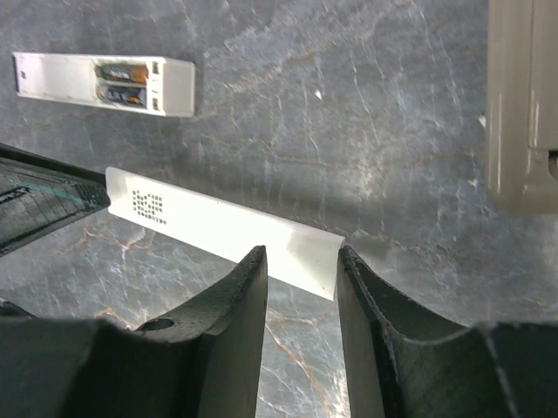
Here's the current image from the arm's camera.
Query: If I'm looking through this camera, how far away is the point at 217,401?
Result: It's roughly 0.066 m from the lens.
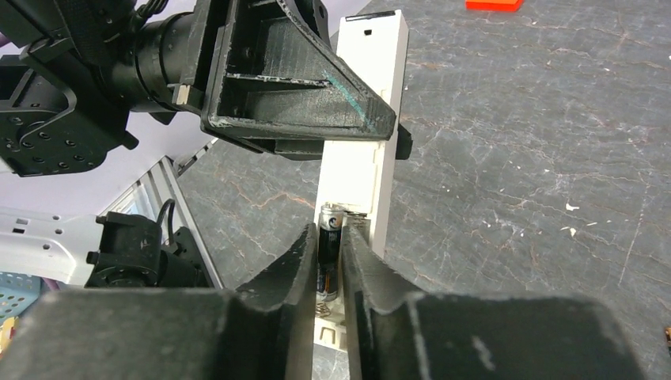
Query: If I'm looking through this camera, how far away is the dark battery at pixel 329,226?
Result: It's roughly 0.143 m from the lens.
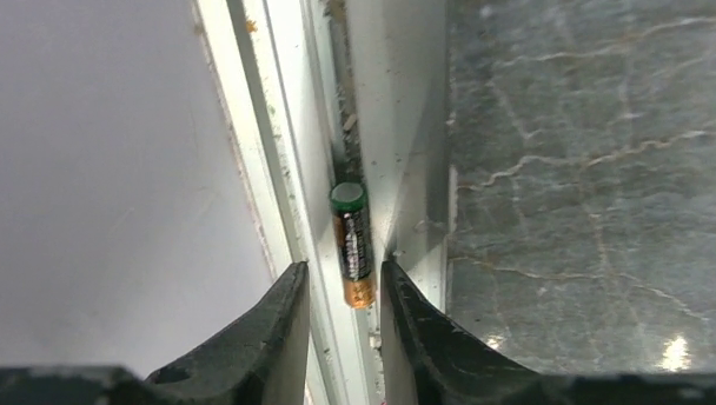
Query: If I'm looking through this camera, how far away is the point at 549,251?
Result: It's roughly 0.103 m from the lens.
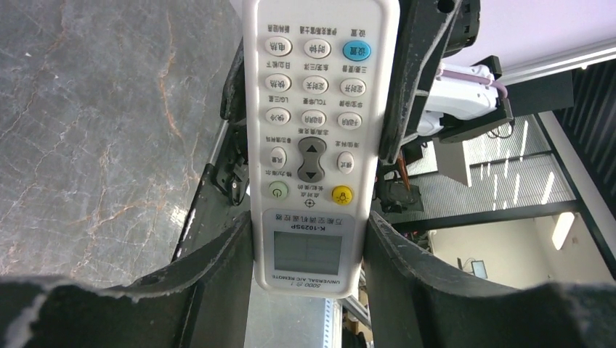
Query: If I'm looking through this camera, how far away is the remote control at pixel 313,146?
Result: It's roughly 0.111 m from the lens.
